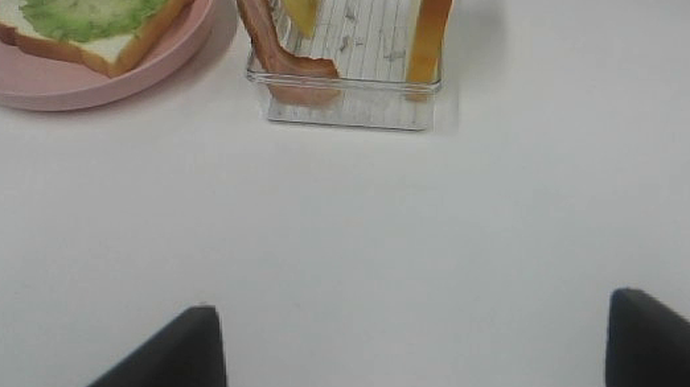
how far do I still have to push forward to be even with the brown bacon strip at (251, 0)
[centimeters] 35.1 centimeters.
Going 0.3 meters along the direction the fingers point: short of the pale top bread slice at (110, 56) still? Yes.
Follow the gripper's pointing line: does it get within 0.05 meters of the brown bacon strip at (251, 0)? No.
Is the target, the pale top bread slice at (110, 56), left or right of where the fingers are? Left.
